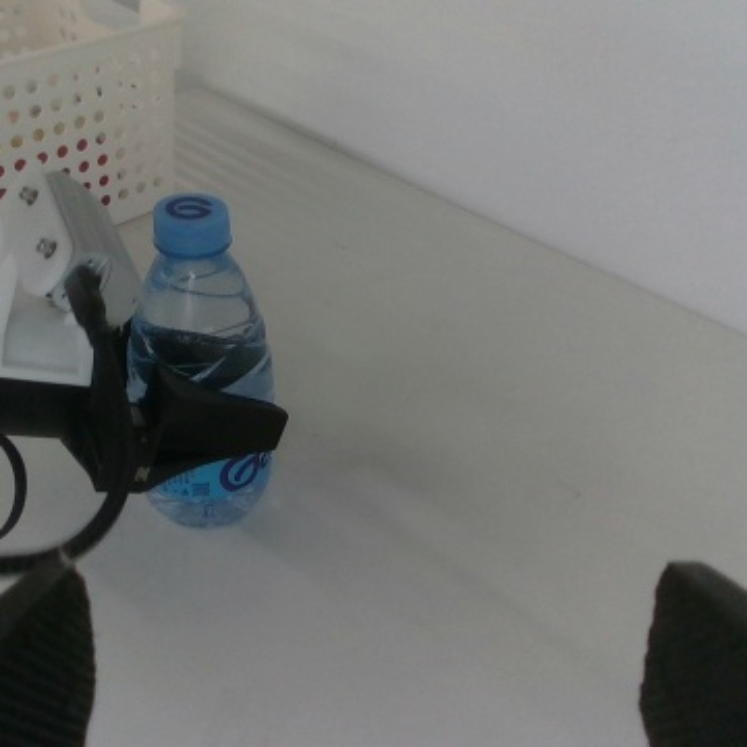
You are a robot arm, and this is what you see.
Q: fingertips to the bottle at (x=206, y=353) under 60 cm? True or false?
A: True.
